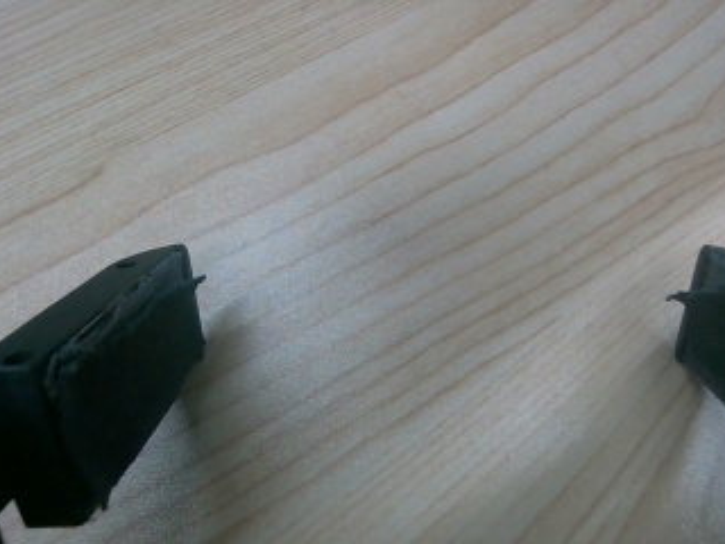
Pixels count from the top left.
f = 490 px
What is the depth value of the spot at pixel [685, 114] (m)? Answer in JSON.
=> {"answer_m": 0.140}
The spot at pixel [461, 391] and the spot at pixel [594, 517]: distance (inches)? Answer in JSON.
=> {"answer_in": 1.6}
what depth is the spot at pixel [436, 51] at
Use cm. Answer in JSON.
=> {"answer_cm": 15.2}
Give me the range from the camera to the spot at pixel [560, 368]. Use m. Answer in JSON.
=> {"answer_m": 0.117}
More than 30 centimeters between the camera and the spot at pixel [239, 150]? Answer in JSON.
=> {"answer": false}
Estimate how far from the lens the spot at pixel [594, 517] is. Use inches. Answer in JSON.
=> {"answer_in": 4.2}
